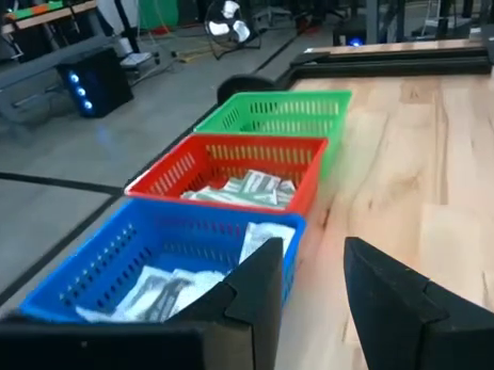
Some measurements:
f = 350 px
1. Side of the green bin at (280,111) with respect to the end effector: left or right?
Left.
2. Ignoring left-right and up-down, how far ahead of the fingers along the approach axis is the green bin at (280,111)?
36 centimetres.
